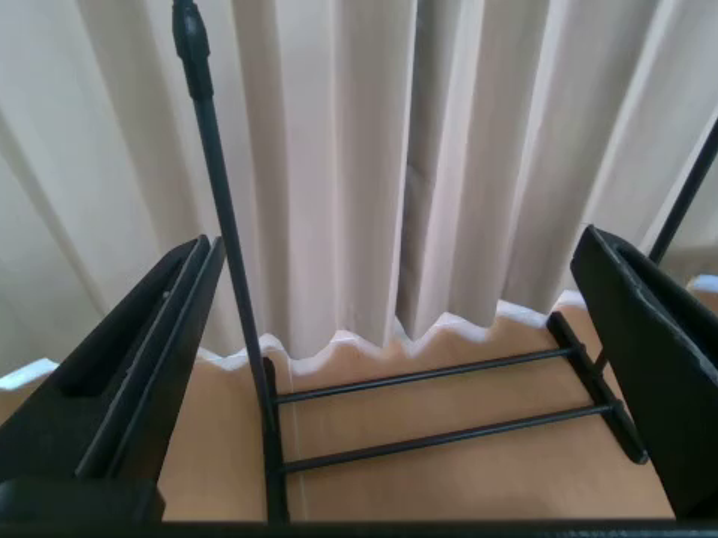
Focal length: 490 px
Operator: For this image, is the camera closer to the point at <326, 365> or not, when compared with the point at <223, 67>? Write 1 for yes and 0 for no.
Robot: 0
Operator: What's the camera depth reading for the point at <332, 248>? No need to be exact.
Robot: ~1059 mm
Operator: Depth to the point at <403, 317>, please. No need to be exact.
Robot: ~1194 mm
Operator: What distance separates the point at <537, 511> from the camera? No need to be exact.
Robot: ~940 mm
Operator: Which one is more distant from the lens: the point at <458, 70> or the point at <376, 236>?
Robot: the point at <376, 236>
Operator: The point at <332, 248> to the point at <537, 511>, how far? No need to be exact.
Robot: ~668 mm
